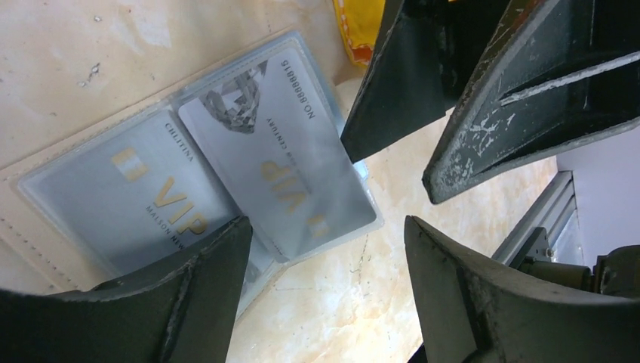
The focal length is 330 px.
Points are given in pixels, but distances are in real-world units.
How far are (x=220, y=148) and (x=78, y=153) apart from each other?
49 mm

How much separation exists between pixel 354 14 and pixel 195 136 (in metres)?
0.134

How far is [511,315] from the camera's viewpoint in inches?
2.45

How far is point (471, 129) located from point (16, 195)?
0.146m

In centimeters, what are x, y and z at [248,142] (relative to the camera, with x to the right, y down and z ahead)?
(-3.3, -1.7, 13.9)

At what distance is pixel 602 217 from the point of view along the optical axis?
58.2cm

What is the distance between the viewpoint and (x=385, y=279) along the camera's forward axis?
22.9 cm

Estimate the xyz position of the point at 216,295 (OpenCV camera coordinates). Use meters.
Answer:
(-0.035, 0.037, 0.105)

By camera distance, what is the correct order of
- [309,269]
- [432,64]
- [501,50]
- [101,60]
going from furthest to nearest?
[309,269] > [432,64] > [101,60] > [501,50]

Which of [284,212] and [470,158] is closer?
[470,158]

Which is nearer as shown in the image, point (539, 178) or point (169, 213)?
point (169, 213)

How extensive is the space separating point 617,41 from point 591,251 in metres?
0.674

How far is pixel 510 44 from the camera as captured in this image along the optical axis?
0.304ft

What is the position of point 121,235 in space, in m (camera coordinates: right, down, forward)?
(-0.074, 0.019, 0.117)

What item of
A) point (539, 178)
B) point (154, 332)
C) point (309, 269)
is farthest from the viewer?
point (539, 178)

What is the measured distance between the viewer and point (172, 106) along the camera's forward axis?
0.436 ft

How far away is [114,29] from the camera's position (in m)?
0.125

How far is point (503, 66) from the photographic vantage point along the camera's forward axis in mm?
95

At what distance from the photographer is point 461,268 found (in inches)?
3.43

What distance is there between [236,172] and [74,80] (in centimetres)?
6.6

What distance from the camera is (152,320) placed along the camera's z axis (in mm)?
66

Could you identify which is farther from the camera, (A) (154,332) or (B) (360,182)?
(B) (360,182)

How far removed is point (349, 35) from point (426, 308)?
164mm

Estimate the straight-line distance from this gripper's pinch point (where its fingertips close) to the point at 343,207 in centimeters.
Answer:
1.1

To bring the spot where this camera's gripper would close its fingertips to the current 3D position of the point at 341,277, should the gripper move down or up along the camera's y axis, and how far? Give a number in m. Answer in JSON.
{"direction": "down", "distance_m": 0.039}

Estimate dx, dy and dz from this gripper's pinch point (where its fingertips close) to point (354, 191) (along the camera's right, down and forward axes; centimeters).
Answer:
(1.3, -1.5, 0.0)

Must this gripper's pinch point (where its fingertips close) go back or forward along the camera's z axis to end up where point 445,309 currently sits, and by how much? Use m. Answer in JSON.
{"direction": "back", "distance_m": 0.053}
